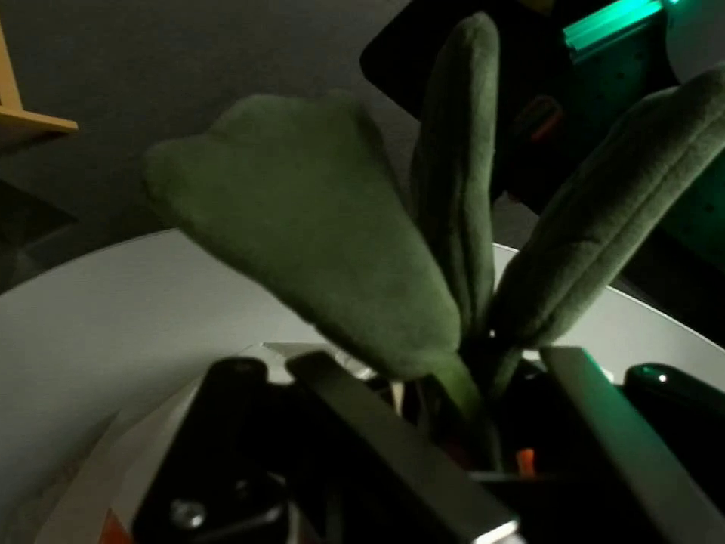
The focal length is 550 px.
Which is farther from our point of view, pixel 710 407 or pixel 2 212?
pixel 2 212

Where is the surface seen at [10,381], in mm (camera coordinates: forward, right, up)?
(419, -269, -83)

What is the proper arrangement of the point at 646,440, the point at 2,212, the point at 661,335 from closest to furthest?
the point at 646,440
the point at 661,335
the point at 2,212

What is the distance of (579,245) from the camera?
0.381 ft

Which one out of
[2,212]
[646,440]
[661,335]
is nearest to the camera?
[646,440]

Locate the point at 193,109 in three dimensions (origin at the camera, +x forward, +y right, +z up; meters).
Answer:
(1.966, -0.600, 0.577)

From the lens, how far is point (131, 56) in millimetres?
2025

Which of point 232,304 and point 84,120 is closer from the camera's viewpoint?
point 232,304

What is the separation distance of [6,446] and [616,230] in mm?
452

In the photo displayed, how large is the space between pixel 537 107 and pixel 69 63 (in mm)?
2034

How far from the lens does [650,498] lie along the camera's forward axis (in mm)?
79

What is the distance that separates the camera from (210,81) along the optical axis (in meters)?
1.980

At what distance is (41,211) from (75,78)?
50.9 centimetres

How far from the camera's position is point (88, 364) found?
41.1 centimetres

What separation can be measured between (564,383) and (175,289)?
13.78 inches

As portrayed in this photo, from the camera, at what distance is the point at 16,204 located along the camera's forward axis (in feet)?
6.217

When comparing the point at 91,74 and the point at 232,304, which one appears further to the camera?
the point at 91,74

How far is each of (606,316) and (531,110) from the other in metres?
0.243

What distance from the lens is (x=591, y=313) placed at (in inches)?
13.72

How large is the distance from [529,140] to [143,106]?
1832 mm

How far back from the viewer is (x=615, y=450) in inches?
3.64

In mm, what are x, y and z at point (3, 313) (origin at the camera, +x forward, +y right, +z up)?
(435, -285, -33)

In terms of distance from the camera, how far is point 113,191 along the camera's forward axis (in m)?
1.942
